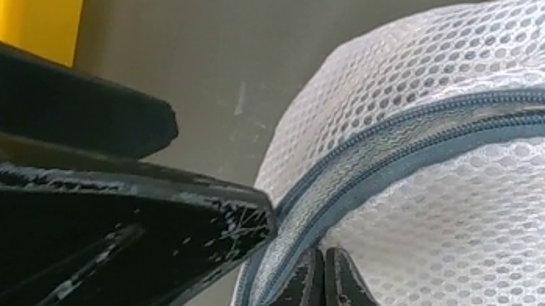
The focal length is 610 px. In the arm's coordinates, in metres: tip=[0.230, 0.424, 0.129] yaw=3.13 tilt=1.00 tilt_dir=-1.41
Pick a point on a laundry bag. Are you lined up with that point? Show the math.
Laundry bag: pixel (536, 186)
Spot straight below the gripper: (400, 256)
Gap right in the picture: about 0.050 m
Gap up in the picture: about 0.018 m
Picture right, in the arm's axes = (cos(yaw), sin(yaw)) = (cos(3.13), sin(3.13)) = (-1.000, 0.012)
Picture up, in the arm's axes = (-sin(yaw), cos(yaw)) = (-0.012, -1.000)
Move = gap right * picture right + gap up * picture up = 0.050 * (-1.000, 0.012) + 0.018 * (-0.012, -1.000) = (-0.050, -0.017) m
Goal = tip + move = (0.230, 0.424) + (-0.050, -0.017) = (0.180, 0.407) m
Distance to move = sqrt((-0.050)^2 + (-0.017)^2) = 0.053 m
Lined up (within 0.02 m)? 0.053 >= 0.02, so no
